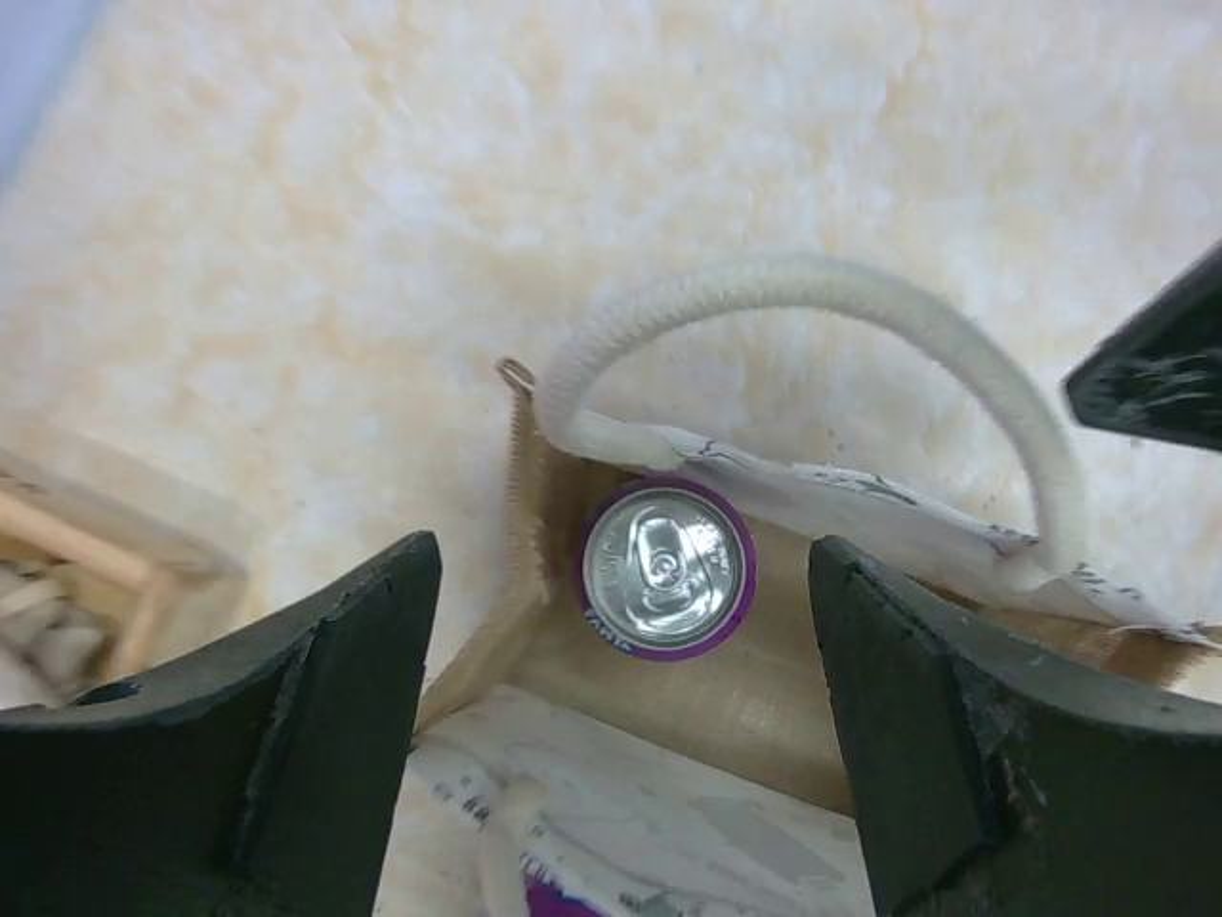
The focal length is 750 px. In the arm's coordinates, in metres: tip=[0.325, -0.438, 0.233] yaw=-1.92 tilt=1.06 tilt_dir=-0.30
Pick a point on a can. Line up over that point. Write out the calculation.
Can: pixel (669, 553)
Going straight down, the gripper lands at: (659, 575)
Offset right in the picture ≈ 0.004 m
Offset up in the picture ≈ 0.007 m
Picture right, in the arm's axes = (cos(yaw), sin(yaw)) = (cos(-1.92), sin(-1.92)) = (-0.342, -0.940)
Picture up, in the arm's axes = (-sin(yaw), cos(yaw)) = (0.940, -0.342)
Move = offset right × picture right + offset up × picture up = 0.004 × (-0.342, -0.940) + 0.007 × (0.940, -0.342) = (0.005, -0.006) m
Goal = tip + move = (0.325, -0.438) + (0.005, -0.006) = (0.330, -0.444) m
Length of the move = √(0.005² + (-0.006)²) = 0.008 m
Lined up before the move (within 0.02 m)? 0.008 < 0.02, so yes
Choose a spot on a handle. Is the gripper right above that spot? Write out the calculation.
Handle: pixel (795, 281)
Going straight down, the gripper lands at: (659, 575)
Offset right in the picture ≈ 0.033 m
Offset up in the picture ≈ 0.047 m
Picture right, in the arm's axes = (cos(yaw), sin(yaw)) = (cos(-1.92), sin(-1.92)) = (-0.342, -0.940)
Picture up, in the arm's axes = (-sin(yaw), cos(yaw)) = (0.940, -0.342)
Move = offset right × picture right + offset up × picture up = 0.033 × (-0.342, -0.940) + 0.047 × (0.940, -0.342) = (0.033, -0.047) m
Goal = tip + move = (0.325, -0.438) + (0.033, -0.047) = (0.358, -0.485) m
Length of the move = √(0.033² + (-0.047)²) = 0.057 m
Lined up (within 0.02 m)? 0.057 ≥ 0.02, so no
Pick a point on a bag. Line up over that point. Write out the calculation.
Bag: pixel (701, 755)
Going straight down, the gripper lands at: (659, 575)
Offset right in the picture ≈ 0.011 m
Offset up in the picture ≈ -0.080 m
Picture right, in the arm's axes = (cos(yaw), sin(yaw)) = (cos(-1.92), sin(-1.92)) = (-0.342, -0.940)
Picture up, in the arm's axes = (-sin(yaw), cos(yaw)) = (0.940, -0.342)
Move = offset right × picture right + offset up × picture up = 0.011 × (-0.342, -0.940) + (-0.080) × (0.940, -0.342) = (-0.079, 0.017) m
Goal = tip + move = (0.325, -0.438) + (-0.079, 0.017) = (0.246, -0.421) m
Length of the move = √((-0.079)² + 0.017²) = 0.081 m
Lined up before the move (within 0.02 m)? 0.081 ≥ 0.02, so no
